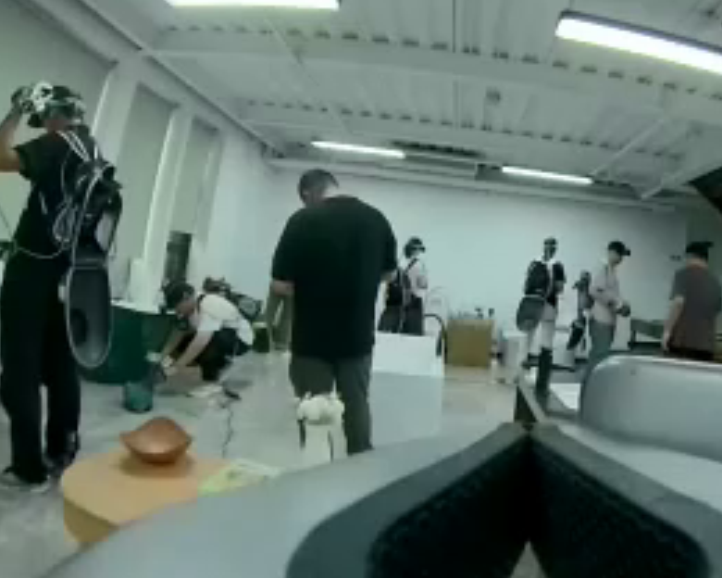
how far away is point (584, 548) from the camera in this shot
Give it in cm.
roughly 7.8 cm
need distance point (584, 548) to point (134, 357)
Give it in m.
roughly 3.562 m
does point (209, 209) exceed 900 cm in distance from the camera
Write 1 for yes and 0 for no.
0
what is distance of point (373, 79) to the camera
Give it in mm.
roughly 3610 mm
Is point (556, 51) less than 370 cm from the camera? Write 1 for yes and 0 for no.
1
